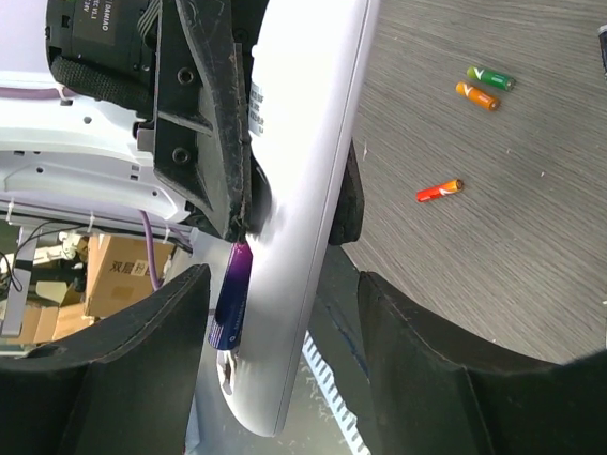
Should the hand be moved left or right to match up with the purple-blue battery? left
